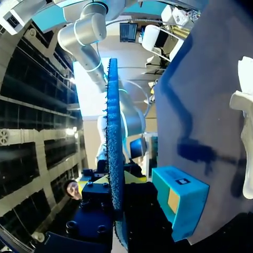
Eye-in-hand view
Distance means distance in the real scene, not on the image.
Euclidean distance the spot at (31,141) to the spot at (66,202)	11.4 ft
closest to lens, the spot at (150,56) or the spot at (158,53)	the spot at (158,53)
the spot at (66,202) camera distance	13.0 ft
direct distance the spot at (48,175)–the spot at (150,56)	17.5 ft
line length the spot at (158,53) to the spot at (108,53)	3.7 ft
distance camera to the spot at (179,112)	1.9 ft
